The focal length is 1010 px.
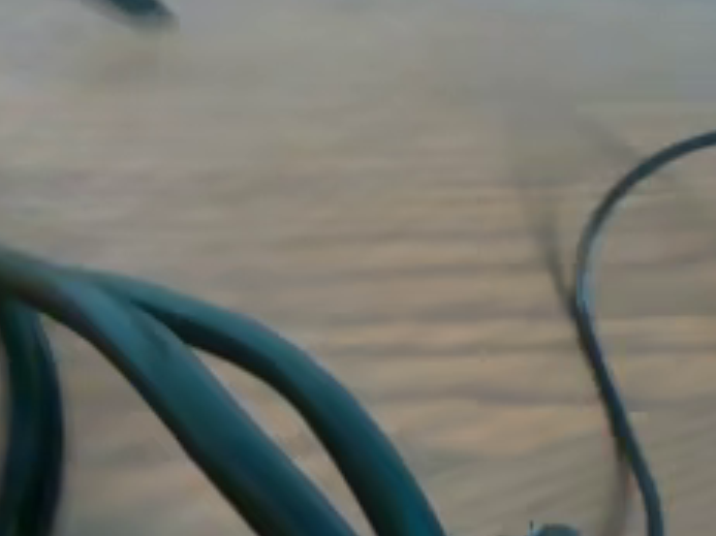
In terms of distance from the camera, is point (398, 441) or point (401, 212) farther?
point (401, 212)

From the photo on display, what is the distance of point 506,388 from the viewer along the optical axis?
0.30 metres

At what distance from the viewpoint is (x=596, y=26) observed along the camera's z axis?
426 mm

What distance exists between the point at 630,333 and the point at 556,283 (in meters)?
0.03

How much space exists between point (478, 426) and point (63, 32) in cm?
16.8

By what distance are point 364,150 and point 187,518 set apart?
13.6cm

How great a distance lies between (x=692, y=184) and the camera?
15.56 inches

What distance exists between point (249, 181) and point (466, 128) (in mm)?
91

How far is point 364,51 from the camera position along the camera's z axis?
13.99 inches

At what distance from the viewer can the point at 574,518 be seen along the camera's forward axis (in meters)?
0.29

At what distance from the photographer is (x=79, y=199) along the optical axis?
0.28 meters

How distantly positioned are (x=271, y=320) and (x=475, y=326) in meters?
0.07

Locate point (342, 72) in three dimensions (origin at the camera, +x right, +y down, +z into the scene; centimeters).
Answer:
(-0.4, -6.7, 34.5)

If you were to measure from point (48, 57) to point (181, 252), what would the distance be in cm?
7.1

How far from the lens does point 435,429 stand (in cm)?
28.7

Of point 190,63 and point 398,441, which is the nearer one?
point 398,441

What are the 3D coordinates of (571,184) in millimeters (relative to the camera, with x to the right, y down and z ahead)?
(79, -31, 365)

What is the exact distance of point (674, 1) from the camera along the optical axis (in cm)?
46.4

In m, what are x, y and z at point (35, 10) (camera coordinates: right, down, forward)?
(-0.093, -0.076, 0.306)

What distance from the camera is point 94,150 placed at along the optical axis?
29.0cm
